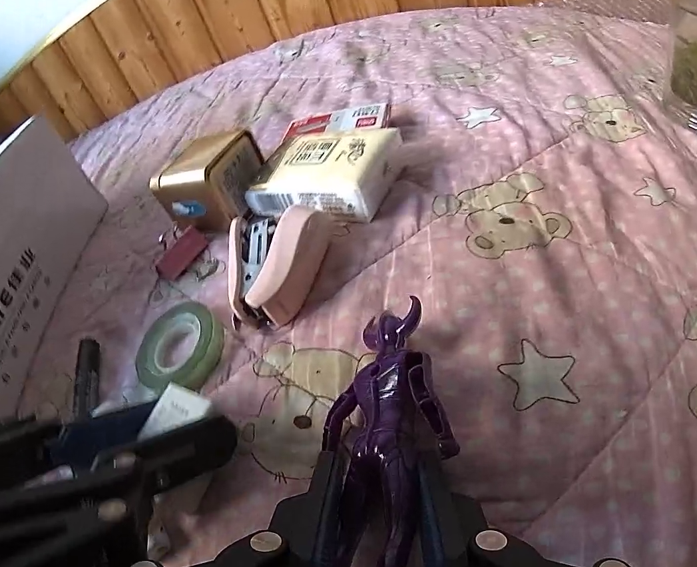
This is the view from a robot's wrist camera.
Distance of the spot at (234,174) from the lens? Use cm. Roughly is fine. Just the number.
22

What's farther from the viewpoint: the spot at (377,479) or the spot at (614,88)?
spot at (614,88)

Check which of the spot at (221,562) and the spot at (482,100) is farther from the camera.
spot at (482,100)

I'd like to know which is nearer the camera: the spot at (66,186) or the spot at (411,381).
spot at (411,381)

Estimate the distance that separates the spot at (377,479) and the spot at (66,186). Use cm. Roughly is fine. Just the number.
34

